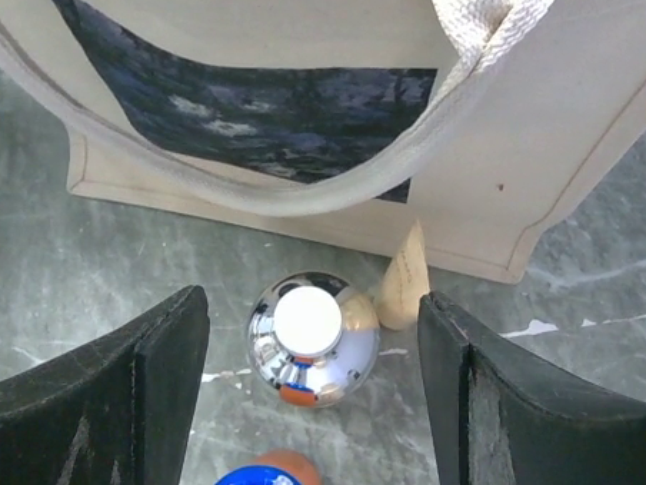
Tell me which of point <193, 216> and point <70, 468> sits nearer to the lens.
point <70, 468>
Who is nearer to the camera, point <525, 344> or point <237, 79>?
point <237, 79>
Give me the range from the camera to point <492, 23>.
14.3 centimeters
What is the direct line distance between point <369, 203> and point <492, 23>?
23.2 centimeters
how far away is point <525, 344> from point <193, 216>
26.8 centimeters
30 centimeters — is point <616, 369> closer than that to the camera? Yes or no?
no
